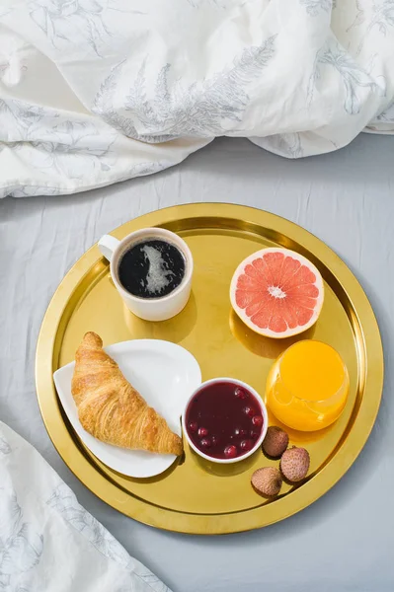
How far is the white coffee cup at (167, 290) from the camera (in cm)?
100.0
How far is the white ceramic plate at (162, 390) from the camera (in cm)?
99.6
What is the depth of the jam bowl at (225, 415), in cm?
93.7
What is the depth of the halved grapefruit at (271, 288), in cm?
101.5
